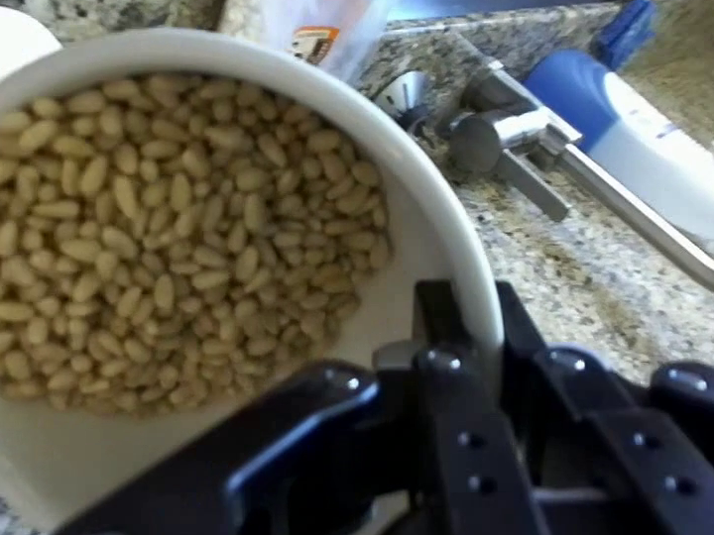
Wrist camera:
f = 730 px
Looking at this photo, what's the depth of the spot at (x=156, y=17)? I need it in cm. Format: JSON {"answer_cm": 34.6}
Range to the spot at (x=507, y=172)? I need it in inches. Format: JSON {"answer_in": 24.8}
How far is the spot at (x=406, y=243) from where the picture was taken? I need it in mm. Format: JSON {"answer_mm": 176}
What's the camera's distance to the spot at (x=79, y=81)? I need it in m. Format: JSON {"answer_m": 0.149}
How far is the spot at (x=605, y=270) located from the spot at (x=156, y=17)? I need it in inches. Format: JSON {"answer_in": 18.6}
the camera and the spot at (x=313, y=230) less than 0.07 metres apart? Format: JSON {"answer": false}
